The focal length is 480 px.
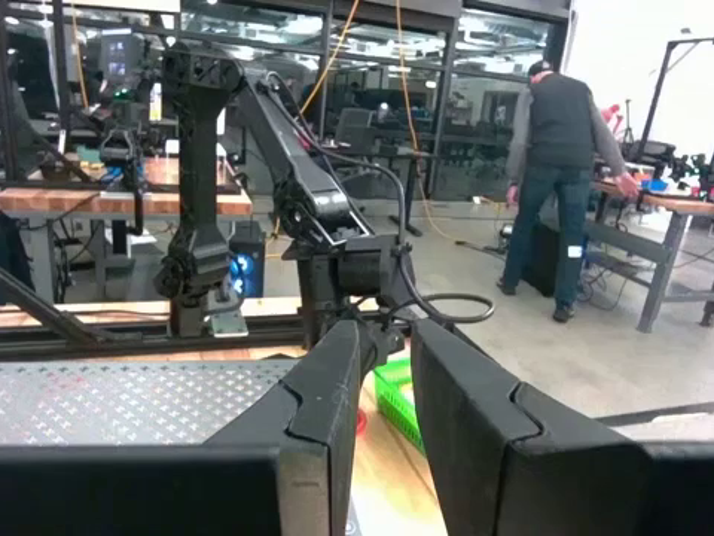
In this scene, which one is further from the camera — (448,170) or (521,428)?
(448,170)

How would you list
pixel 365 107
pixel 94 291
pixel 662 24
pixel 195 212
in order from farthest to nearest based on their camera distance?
pixel 365 107 → pixel 662 24 → pixel 94 291 → pixel 195 212

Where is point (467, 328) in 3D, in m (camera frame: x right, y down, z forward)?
(0.656, 0.357, 2.901)

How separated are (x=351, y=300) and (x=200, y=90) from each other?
1.023 ft

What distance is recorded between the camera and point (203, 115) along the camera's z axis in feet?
1.985

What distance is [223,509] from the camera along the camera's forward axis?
0.113ft

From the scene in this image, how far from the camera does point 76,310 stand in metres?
0.752

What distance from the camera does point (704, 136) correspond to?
337.4cm

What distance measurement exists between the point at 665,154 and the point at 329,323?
374.1 centimetres

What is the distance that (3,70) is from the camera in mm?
1466

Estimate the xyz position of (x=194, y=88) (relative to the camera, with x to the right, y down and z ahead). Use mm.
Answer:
(-196, -216, 576)

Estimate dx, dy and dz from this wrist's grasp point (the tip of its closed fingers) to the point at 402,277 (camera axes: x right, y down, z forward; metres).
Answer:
(0.039, -0.008, 0.405)

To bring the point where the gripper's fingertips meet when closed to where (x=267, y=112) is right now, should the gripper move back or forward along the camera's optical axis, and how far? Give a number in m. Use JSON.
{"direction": "forward", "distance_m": 0.433}

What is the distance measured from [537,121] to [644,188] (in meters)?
0.845

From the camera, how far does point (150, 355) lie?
0.676m

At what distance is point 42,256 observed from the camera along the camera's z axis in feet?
5.029

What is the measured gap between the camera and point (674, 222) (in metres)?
2.944

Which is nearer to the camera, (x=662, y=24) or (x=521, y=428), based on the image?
(x=521, y=428)

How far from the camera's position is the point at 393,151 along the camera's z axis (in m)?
4.640

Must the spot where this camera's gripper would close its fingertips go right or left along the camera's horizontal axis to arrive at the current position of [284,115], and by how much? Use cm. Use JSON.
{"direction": "left", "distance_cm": 9.3}

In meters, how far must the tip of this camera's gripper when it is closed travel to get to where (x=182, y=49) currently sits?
0.582

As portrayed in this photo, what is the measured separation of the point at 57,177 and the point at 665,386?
2.885 meters

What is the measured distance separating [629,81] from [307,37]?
110.16 inches

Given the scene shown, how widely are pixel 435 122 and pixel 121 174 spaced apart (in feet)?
12.944

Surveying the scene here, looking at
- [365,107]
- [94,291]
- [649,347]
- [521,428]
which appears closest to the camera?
[521,428]

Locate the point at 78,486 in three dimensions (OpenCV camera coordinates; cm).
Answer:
(-2.0, 1.5, 3.4)

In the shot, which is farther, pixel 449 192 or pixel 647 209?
pixel 449 192
